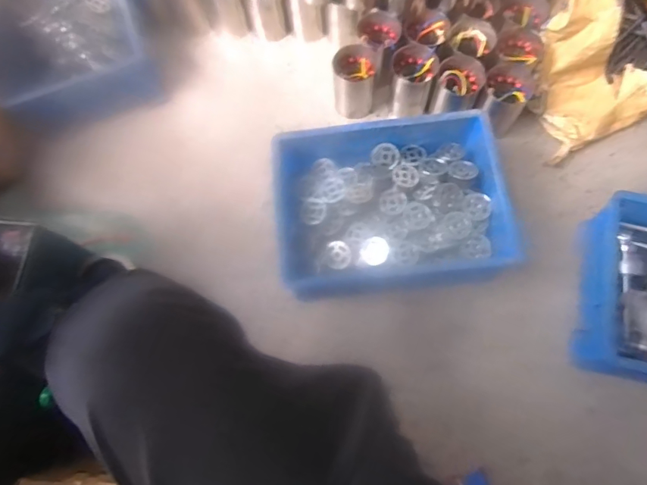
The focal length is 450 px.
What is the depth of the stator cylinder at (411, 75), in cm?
96.9
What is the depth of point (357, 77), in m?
0.932
